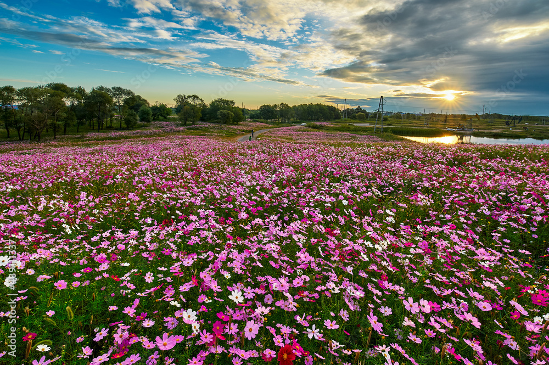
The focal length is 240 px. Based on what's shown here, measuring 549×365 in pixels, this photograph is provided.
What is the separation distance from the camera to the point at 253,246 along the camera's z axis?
401 cm

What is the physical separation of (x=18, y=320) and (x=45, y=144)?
4464 cm

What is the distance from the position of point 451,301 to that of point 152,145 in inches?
1036

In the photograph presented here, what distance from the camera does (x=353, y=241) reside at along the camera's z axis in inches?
172

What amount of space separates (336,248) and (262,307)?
5.91 ft

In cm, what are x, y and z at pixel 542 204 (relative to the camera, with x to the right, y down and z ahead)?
(726, 59, 646)

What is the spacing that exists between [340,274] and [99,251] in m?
4.41

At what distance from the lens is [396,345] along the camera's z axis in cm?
240

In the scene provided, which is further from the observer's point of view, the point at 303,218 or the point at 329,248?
the point at 303,218

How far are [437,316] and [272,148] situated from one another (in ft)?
52.1

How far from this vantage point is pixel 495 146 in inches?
702

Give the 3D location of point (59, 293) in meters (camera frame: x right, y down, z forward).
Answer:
(-2.70, 1.40, 2.99)

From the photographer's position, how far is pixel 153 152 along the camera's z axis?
17516mm

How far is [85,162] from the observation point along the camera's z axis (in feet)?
43.8

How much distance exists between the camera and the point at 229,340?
2.48 metres

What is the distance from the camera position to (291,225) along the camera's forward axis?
188 inches

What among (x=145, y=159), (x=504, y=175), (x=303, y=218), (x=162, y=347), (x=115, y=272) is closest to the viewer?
(x=162, y=347)

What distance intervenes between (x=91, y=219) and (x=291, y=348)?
5.64 meters

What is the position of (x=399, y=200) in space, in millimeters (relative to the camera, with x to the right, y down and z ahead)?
(3967, 558, 7574)

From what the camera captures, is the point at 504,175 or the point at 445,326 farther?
the point at 504,175

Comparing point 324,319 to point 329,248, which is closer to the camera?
point 324,319

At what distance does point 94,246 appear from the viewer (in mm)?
4914

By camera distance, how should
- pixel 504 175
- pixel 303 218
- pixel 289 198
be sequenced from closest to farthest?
pixel 303 218, pixel 289 198, pixel 504 175
